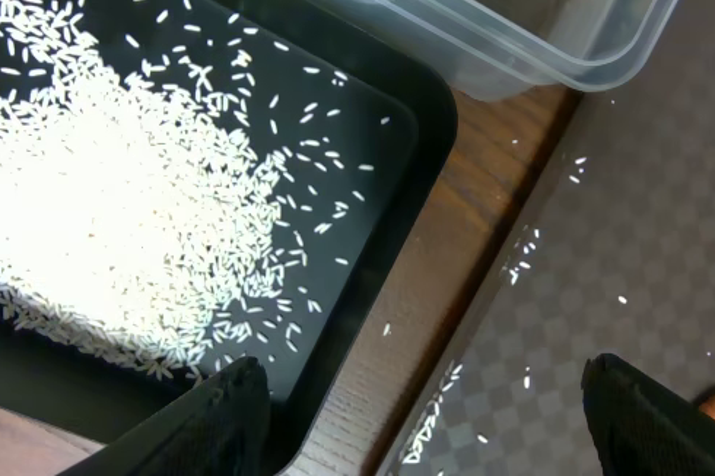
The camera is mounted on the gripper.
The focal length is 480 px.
Q: Looking at the image, how far left or right of the fingertips is the black tray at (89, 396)?
A: 13.8 cm left
Q: The black tray — how far ahead of the fingertips along the approach axis?
A: 7.1 cm
